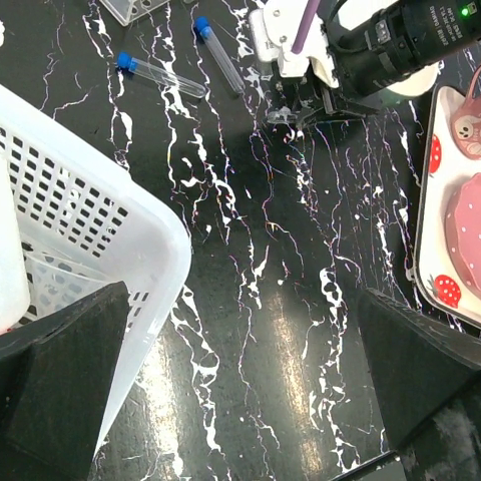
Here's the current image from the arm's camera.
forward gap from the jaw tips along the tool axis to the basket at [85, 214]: 11.0 cm
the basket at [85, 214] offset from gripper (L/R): left 11.4 cm
